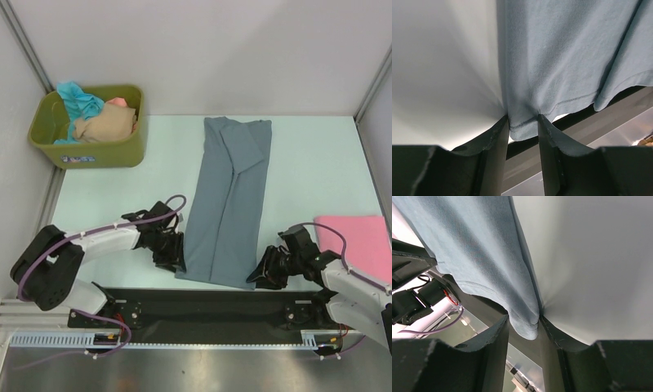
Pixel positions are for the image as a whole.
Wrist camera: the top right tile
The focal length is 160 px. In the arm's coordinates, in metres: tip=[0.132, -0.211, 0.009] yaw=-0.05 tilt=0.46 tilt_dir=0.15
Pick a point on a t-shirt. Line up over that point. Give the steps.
T-shirt: at (563, 61)
Going straight down, the gripper lands at: (518, 114)
Offset right in the image: about 0.044 m
Offset up in the image: about 0.045 m
Image right, in the arm's axes = (cos(yaw), sin(yaw)) = (cos(-0.05), sin(-0.05)) = (0.999, -0.050)
Image up, in the arm's axes = (-sin(yaw), cos(yaw)) = (0.050, 0.999)
Move = offset right * image right + offset up * image up = 0.044 * (0.999, -0.050) + 0.045 * (0.050, 0.999) = (0.046, 0.043) m
Target = tip + move = (0.132, -0.211) + (0.046, 0.043) = (0.178, -0.168) m
Length of the move = sqrt(0.046^2 + 0.043^2) = 0.063 m
Lined up before moving (within 0.02 m)? 0.063 >= 0.02, so no
